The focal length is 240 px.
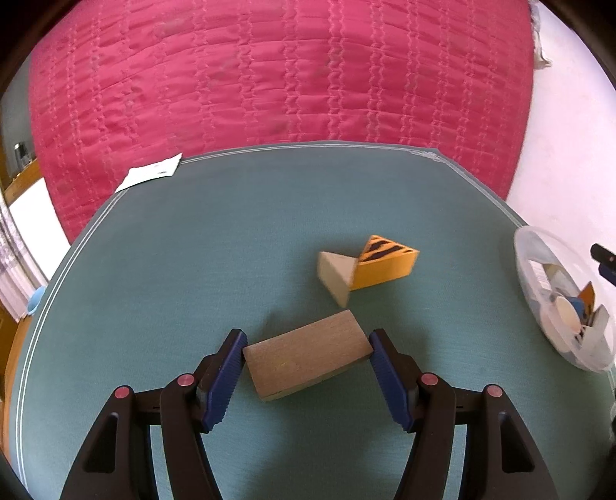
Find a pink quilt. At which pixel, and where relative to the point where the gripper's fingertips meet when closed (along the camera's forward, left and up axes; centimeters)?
[270,77], offset (23.0, 7.9, 41.9)

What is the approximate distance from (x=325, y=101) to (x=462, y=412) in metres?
0.53

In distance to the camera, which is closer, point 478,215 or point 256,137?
point 478,215

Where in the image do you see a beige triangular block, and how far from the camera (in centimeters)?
(335, 273), 15.6 centimeters

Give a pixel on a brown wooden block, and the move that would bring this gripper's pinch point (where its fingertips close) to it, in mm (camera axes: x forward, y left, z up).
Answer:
(308, 354), offset (-25, 0, -6)

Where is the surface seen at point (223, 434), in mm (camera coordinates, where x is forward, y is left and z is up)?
(104, 49, -95)

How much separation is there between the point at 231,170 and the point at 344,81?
0.31 m

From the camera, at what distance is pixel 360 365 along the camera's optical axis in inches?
5.44

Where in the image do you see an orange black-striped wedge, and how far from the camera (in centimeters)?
(387, 262), 15.9 centimeters

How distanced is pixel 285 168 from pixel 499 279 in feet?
1.05

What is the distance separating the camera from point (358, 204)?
0.26 meters

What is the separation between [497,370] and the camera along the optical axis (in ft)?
0.41

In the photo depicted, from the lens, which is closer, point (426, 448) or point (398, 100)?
point (426, 448)

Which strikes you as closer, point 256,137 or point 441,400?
point 441,400

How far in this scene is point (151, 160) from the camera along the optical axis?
0.42 meters

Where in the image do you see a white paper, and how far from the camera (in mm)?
(150, 175), 361 mm

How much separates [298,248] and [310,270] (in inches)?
1.14

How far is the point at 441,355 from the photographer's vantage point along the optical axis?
0.14 meters

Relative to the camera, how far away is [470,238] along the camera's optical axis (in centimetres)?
22.4

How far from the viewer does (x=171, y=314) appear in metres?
0.16

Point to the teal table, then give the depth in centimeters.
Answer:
(193,250), 21.5 centimeters

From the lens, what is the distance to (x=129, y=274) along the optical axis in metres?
0.19

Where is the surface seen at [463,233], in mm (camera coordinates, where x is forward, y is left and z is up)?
(228, -177, 38)
